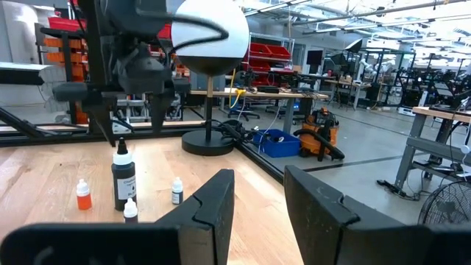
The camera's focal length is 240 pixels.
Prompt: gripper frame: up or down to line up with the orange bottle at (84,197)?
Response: down

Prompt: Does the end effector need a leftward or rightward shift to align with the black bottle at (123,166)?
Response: left

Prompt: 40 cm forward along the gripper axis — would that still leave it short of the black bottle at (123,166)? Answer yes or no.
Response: no

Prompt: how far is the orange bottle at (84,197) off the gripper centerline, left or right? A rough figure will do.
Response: left by 26 cm

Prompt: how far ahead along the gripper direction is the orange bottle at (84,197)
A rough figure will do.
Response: 22 cm

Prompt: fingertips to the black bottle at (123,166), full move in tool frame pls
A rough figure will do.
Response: left by 19 cm, then down by 12 cm, then forward by 23 cm

